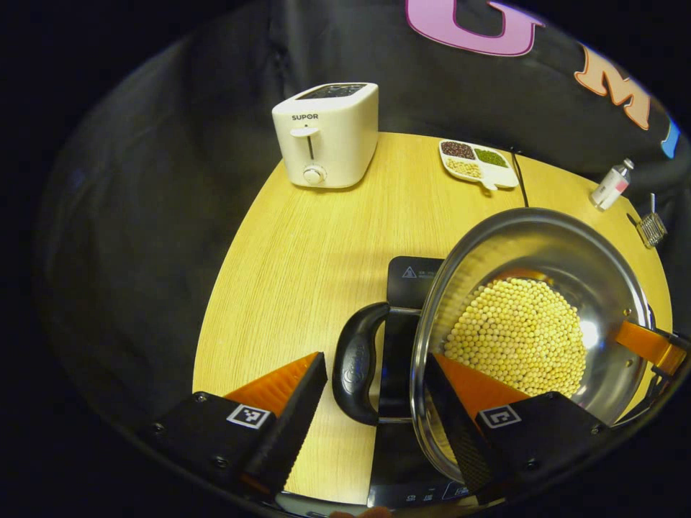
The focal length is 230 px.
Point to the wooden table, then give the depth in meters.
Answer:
[317, 237], 0.307 meters

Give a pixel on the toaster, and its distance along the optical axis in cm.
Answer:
(327, 134), 24.9 cm

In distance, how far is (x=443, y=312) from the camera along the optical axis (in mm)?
156

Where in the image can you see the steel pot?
(592, 334)

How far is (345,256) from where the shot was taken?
11.33 inches

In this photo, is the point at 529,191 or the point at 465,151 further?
the point at 465,151

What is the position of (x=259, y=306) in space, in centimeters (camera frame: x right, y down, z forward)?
(-10.5, 6.3, 26.0)

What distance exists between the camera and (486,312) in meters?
0.168

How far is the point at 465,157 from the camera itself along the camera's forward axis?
0.371 meters

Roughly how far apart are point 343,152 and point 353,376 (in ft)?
0.947

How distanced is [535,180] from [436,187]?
0.895 ft

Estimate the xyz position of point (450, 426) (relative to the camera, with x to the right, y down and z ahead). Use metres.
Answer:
(0.047, 0.092, 0.074)

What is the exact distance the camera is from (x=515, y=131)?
347mm

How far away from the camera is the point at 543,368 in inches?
4.99

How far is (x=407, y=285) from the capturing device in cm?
20.9

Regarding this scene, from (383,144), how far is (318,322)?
422 mm

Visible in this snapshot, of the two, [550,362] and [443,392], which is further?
[550,362]

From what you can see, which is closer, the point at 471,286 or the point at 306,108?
the point at 471,286

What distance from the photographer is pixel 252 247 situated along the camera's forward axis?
308mm

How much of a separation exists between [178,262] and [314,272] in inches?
8.29
